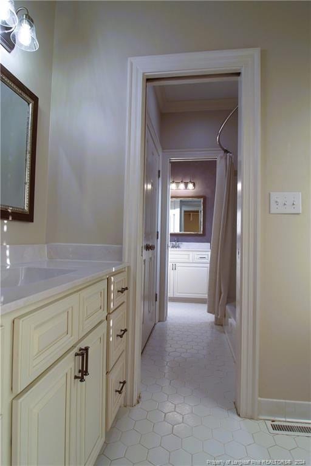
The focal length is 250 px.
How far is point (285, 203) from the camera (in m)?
1.424
